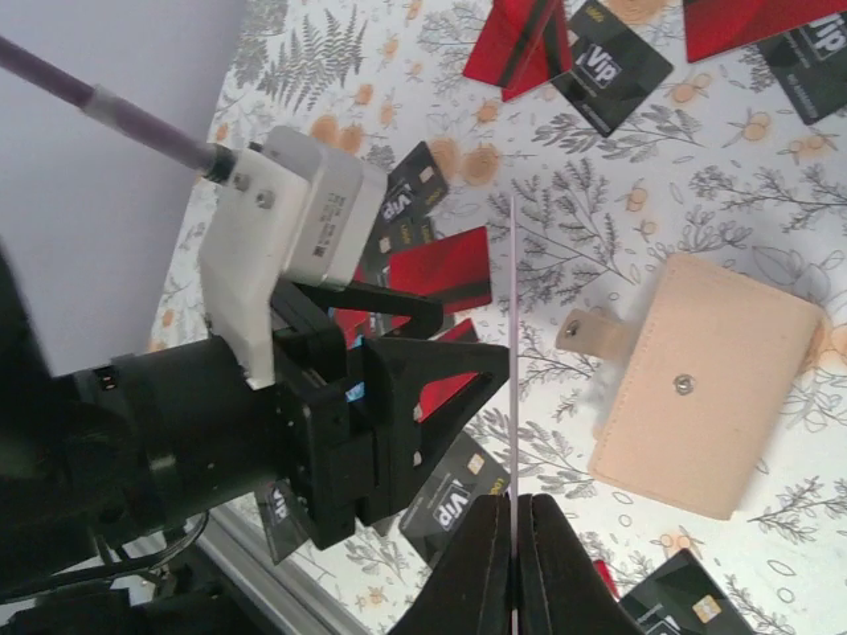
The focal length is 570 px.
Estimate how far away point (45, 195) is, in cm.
54.3
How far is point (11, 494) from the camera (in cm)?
14.8
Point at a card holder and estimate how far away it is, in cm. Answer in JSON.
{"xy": [724, 338], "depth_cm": 24.3}
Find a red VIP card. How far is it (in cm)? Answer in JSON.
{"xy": [522, 52], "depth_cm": 37.8}
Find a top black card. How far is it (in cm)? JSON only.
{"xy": [618, 69], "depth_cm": 33.5}
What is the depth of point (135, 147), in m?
0.590
